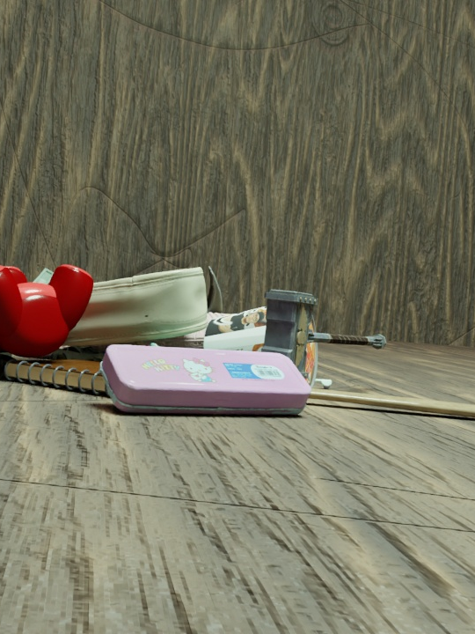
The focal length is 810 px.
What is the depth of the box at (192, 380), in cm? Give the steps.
Edge pixels: (103, 377), (307, 383)
True span parallel to the image plane ≈ 20.3 cm
Span in the image = √((307 − 103)² + (383 − 377)²) = 204 px
Distance from the camera = focal length × true span ÷ span in the image = 810 × 20.3 ÷ 204 = 80.6 cm
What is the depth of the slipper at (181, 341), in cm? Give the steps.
Edge pixels: (122, 342), (231, 315)
True span parallel to the image plane ≈ 16.5 cm
Span in the image = √((231 − 122)² + (342 − 315)²) = 112 px
Distance from the camera = focal length × true span ÷ span in the image = 810 × 16.5 ÷ 112 = 119.3 cm
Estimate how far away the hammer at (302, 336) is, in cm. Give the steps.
Edge pixels: (271, 289), (375, 348)
True span parallel to the image plane ≈ 15.0 cm
Span in the image = √((375 − 271)² + (348 − 289)²) = 120 px
Distance from the camera = focal length × true span ÷ span in the image = 810 × 15.0 ÷ 120 = 101.2 cm
